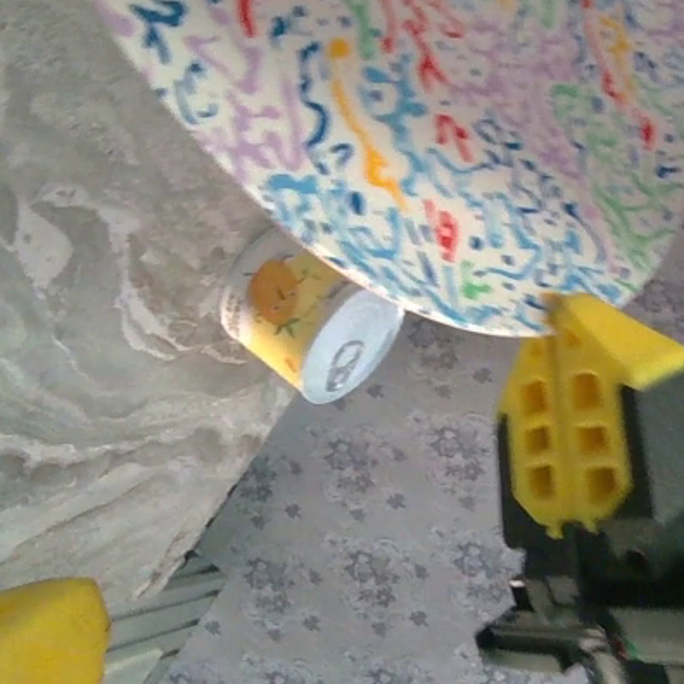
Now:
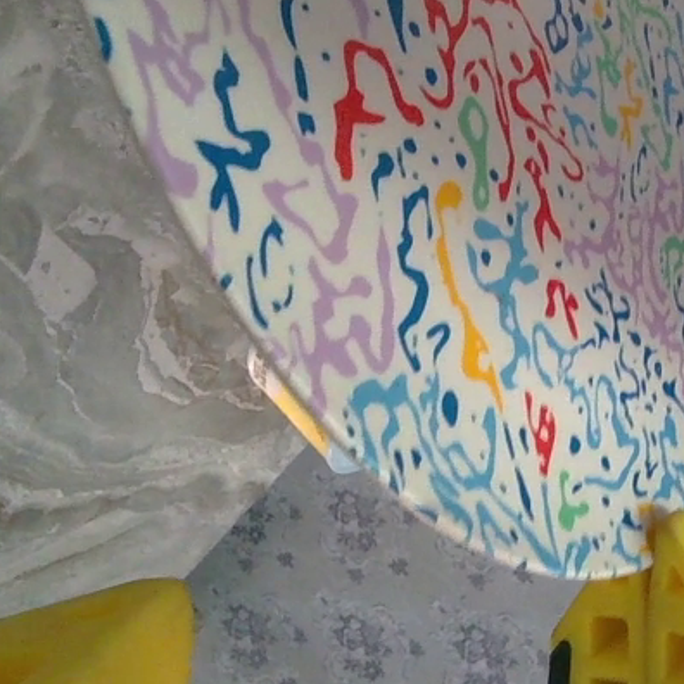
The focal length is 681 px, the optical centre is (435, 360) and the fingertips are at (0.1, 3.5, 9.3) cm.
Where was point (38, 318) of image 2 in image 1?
[29, 285]
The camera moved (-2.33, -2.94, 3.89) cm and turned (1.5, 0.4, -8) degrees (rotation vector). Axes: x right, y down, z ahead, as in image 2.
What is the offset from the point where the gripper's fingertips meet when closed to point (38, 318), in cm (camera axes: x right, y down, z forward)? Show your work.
Match in image 1: (29, 285)
Lens distortion: small
With the camera's turn undone = (29, 285) rotated by (-1.5, -0.4, 8) degrees = (37, 247)
Parallax in y = 247 - 318 = -71 px
Pixels from centre = 247 - 360 = -113 px
Depth = (focal length * move down - pixels from centre * move ahead) / parallax = (681 * (-2.94) - (-113) * 3.89) / (-71) = (-2002.14 - (-439.57)) / (-71) = -1562.57 / (-71) = 22.0 cm
Right of the camera ≈ -13.0 cm
Down from the camera ≈ -1.4 cm
Offset = (right, down, depth) - fingertips = (-13.0, -1.4, 22.0) - (0.1, 3.5, 9.3) = (-13.1, -4.9, 12.7) cm
Between the fingers? no
